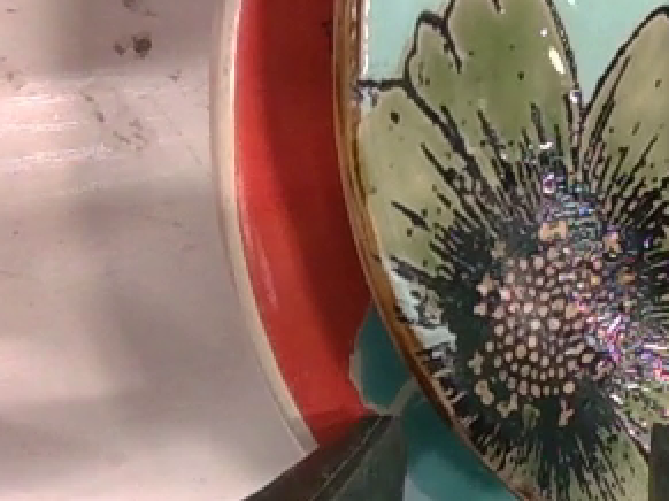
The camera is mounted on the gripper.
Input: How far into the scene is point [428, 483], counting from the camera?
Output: Looks like 15.3 cm.
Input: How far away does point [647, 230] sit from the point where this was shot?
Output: The depth is 15.2 cm.
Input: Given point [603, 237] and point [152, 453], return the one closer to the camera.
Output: The nearer one is point [603, 237].
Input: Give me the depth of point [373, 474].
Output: Roughly 12.8 cm from the viewpoint.
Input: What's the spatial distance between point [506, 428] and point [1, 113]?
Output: Around 8.5 cm, point to point.
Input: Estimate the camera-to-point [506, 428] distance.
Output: About 14.7 cm.
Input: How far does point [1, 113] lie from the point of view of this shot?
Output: About 15.6 cm from the camera.
